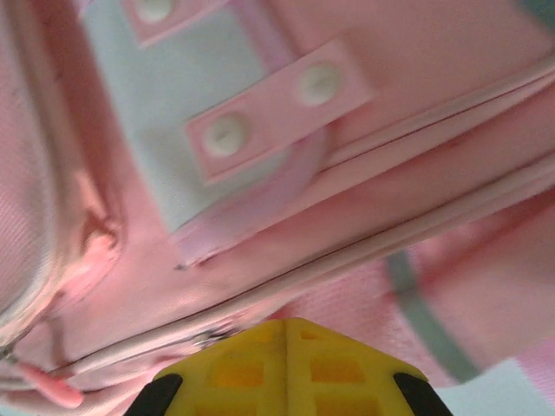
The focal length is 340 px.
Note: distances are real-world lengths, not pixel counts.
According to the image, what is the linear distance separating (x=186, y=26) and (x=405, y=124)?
8.3 centimetres

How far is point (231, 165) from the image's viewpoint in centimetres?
11.7

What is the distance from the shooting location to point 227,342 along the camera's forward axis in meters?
0.076

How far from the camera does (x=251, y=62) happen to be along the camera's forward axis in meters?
0.116

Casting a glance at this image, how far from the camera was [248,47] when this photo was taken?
11.6 cm

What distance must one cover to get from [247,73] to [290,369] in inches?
3.68

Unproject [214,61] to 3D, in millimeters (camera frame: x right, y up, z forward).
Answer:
(-22, 52, 118)

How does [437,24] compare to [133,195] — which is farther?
[133,195]

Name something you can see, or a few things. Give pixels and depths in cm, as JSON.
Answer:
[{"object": "shiny pale panel", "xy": [147, 113], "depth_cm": 12.5}]

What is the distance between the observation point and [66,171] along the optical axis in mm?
112

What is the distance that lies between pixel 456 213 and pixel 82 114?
13.9 centimetres

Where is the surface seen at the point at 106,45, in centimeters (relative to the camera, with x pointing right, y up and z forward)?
(-6.5, 6.3, 12.9)

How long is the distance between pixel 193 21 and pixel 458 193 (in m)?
0.108

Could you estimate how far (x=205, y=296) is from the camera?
0.426 ft

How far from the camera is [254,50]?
0.115m

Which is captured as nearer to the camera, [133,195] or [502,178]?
[502,178]

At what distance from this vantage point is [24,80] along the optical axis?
118 millimetres
